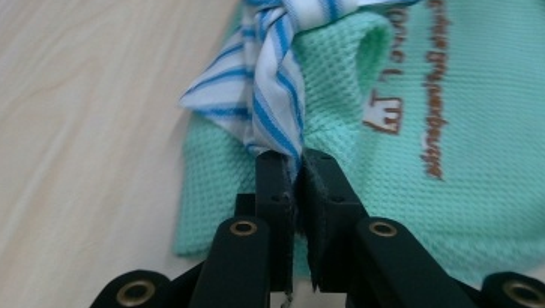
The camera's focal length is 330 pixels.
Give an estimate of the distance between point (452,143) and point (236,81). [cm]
They're about 7.4 centimeters apart.
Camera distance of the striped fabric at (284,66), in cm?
Close to 9.6 centimeters.
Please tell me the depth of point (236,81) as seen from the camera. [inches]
4.3 inches.
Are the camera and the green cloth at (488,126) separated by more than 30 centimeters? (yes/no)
No
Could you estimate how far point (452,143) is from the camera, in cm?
Approximately 10.8 centimeters.
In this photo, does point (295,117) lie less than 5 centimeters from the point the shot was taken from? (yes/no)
No
